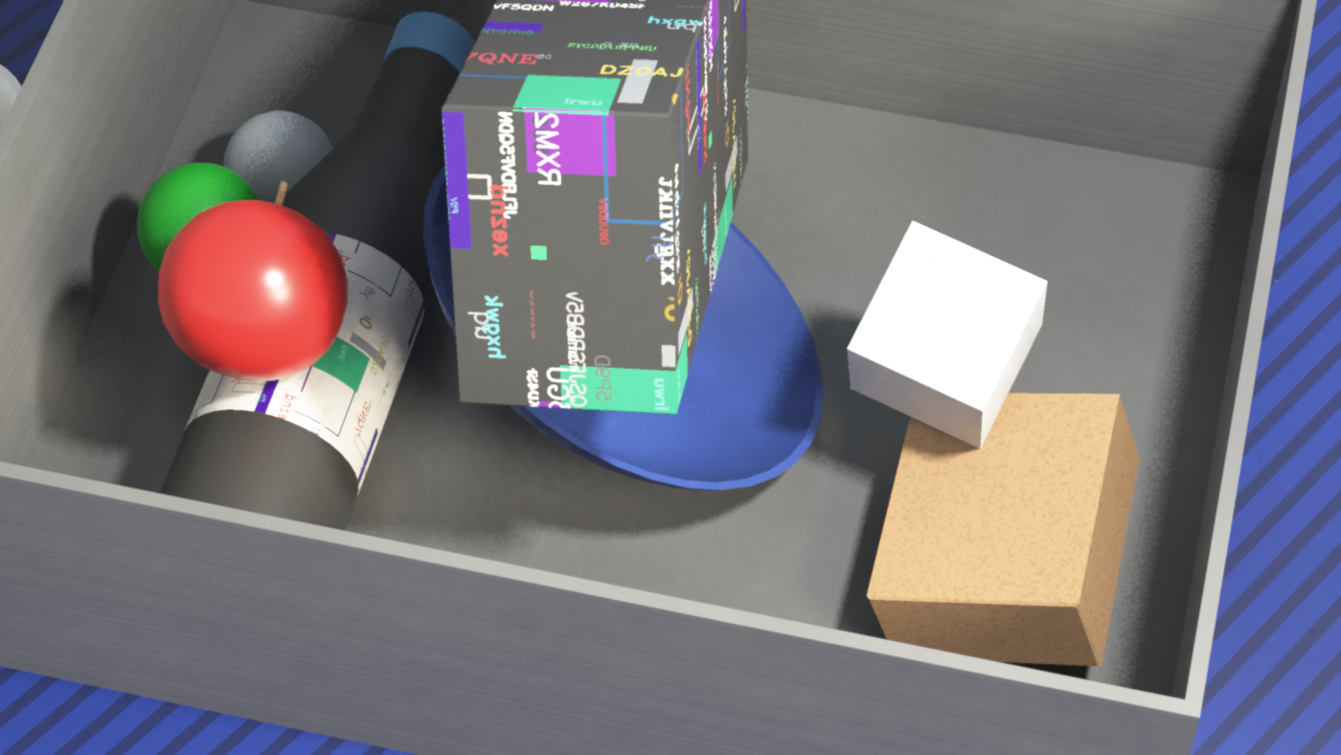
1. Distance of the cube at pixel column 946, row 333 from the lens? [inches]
36.7
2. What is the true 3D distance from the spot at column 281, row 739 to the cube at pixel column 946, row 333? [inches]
9.8
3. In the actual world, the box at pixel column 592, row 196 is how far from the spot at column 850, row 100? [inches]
10.9
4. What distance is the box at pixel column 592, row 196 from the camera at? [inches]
33.4
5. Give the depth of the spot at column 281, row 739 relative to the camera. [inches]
37.8
